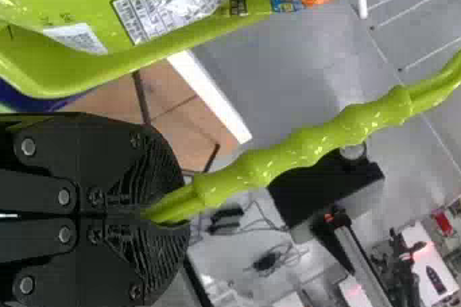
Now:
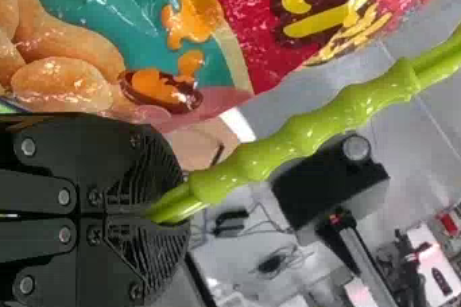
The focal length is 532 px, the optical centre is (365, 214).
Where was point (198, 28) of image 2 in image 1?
moved
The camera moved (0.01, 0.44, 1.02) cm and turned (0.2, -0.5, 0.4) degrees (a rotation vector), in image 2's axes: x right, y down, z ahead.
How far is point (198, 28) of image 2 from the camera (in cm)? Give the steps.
In image 1: it moved, so can't triangulate
Estimated depth: about 17.2 cm
